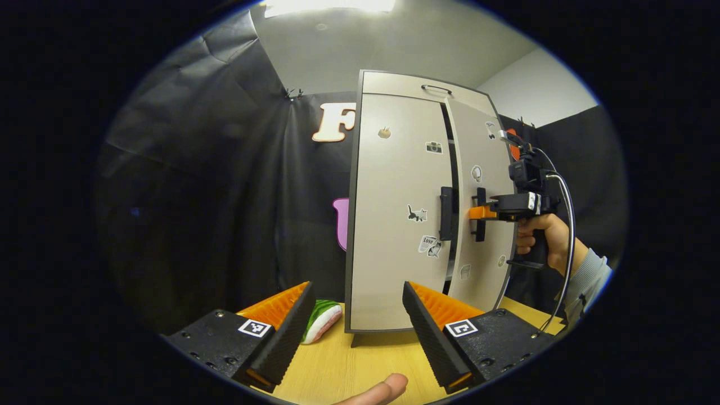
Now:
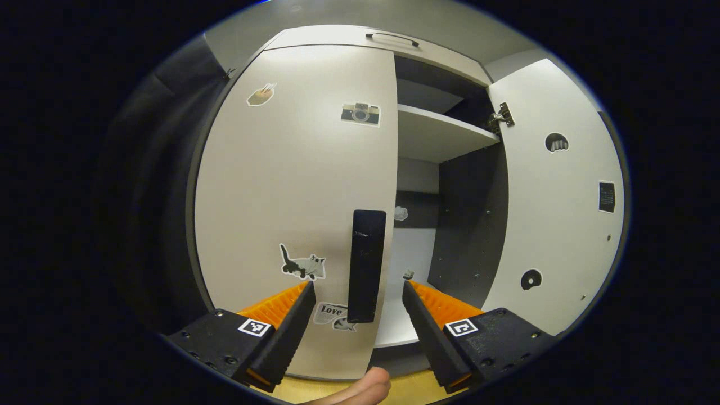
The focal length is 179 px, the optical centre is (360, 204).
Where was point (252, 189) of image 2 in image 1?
[390, 183]
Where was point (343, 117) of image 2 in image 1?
[427, 149]
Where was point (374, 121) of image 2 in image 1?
[440, 151]
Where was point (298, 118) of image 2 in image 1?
[406, 150]
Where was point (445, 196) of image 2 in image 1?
hidden
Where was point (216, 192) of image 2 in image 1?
[366, 184]
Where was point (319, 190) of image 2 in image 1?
[421, 184]
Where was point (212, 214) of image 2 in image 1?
[364, 195]
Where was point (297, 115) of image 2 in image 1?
[405, 148]
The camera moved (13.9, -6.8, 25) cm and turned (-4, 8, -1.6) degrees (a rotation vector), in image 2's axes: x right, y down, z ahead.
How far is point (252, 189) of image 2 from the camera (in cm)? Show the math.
Match in image 1: (390, 183)
Lens distortion: too large to triangulate
Estimated depth ≈ 17.9 cm
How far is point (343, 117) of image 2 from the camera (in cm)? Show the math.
Match in image 1: (427, 149)
Lens distortion: too large to triangulate
Estimated depth ≈ 19.5 cm
